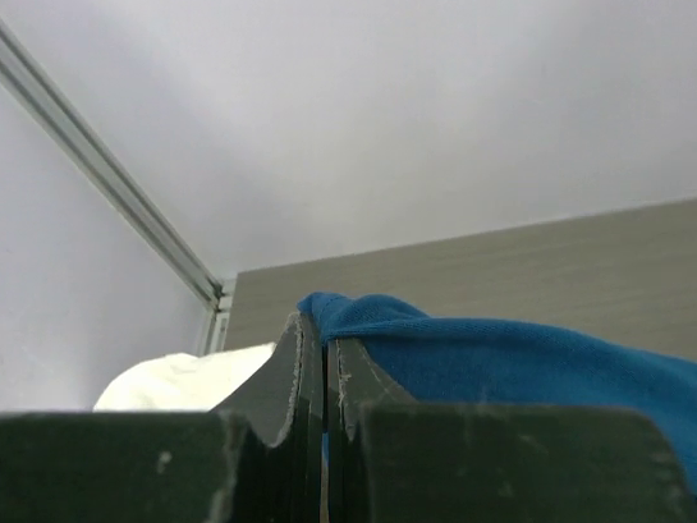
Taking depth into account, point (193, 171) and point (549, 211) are 45.4 centimetres apart.
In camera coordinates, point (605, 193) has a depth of 62.6 centimetres.
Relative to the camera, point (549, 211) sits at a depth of 65.3 centimetres.
